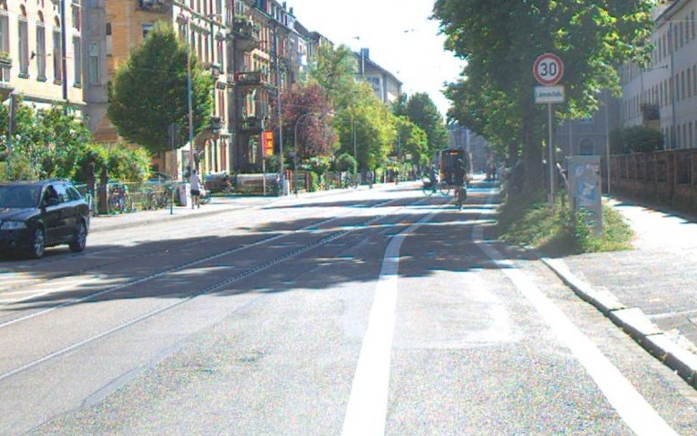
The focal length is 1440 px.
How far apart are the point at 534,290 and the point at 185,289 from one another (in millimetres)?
4730

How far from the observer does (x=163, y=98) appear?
7742 centimetres

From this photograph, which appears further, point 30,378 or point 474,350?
point 474,350

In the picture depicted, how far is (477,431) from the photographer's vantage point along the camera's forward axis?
339 inches

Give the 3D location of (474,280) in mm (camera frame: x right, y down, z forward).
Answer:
(1647, 778, 18963)

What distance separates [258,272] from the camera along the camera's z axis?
21.7 meters

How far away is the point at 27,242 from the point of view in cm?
2763

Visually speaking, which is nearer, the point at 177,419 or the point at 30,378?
the point at 177,419

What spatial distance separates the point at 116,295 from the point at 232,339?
18.8ft

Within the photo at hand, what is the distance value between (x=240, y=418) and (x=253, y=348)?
318 cm

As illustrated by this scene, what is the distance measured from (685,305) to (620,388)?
4804mm

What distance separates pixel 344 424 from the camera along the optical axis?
29.1 ft

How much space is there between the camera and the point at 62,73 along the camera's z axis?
69846mm

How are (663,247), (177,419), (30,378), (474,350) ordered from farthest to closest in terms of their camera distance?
(663,247), (474,350), (30,378), (177,419)

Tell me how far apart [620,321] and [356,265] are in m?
8.40

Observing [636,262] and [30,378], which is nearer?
[30,378]

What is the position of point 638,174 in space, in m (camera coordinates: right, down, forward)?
(10.86, -1.53, 53.88)

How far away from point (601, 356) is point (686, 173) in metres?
30.4

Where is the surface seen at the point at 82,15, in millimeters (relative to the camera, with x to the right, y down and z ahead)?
(-13427, -9738, 72711)

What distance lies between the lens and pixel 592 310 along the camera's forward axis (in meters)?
15.7

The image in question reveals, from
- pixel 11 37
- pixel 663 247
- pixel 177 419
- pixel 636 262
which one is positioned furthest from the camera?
pixel 11 37

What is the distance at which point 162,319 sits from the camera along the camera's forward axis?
15.5m

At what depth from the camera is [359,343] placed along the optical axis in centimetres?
1282
